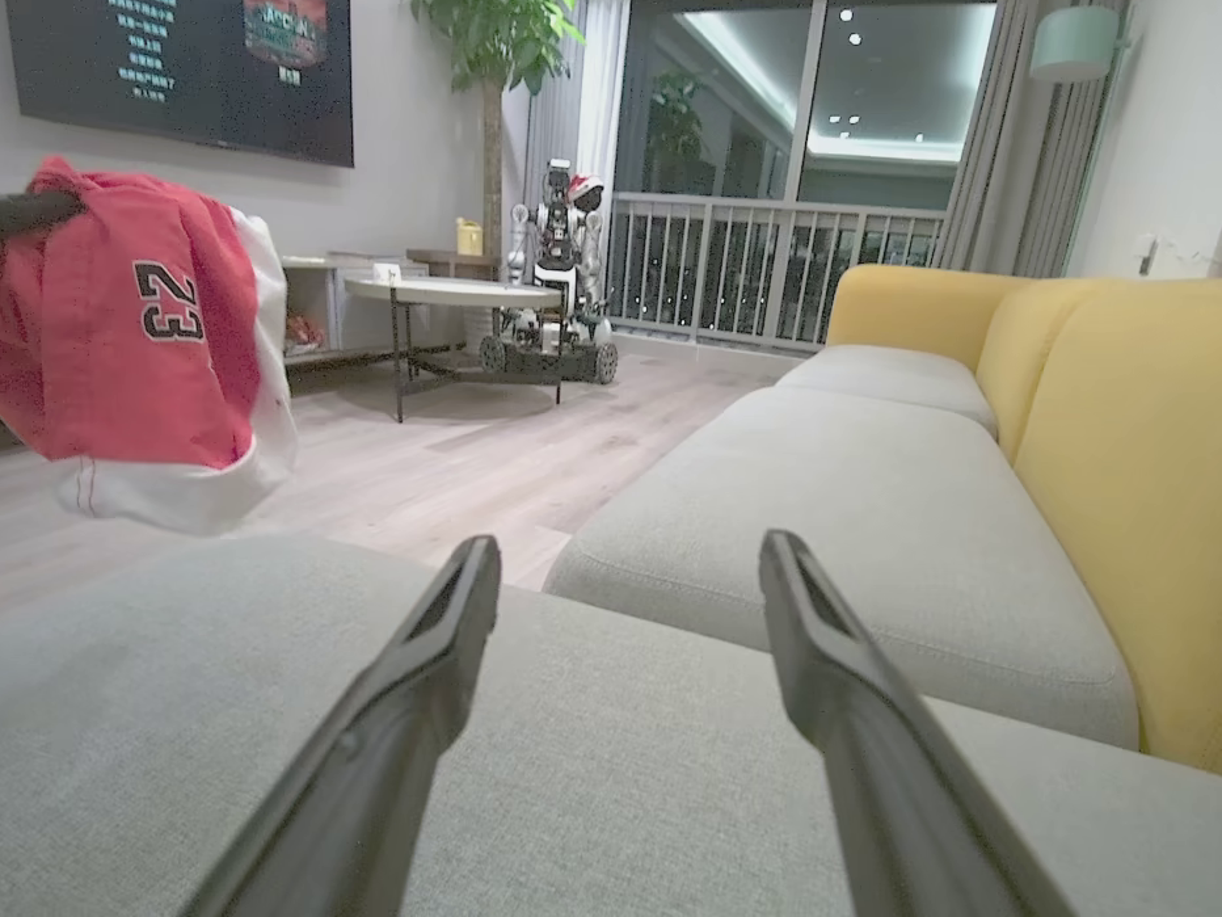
Side to side, the width of the garment is about 0.15 metres.
From where the picture was taken, the garment is about 0.29 metres away.
